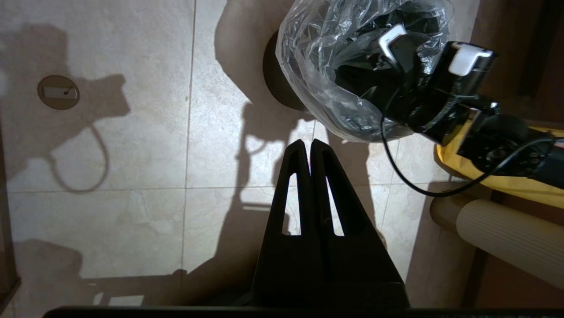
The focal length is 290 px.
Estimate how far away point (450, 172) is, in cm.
99.4
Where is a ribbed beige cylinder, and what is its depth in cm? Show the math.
Location: (506, 236)
Edges: (506, 261), (529, 215)
Size in the image = sqrt((529 - 506)^2 + (261 - 215)^2) = 51 px
Physical size ≈ 14.6 cm
Depth = focal length * physical size / size in the image = 290 * 14.6 / 51 = 83.0 cm
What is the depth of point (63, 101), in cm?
51.0
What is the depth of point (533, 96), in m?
0.991
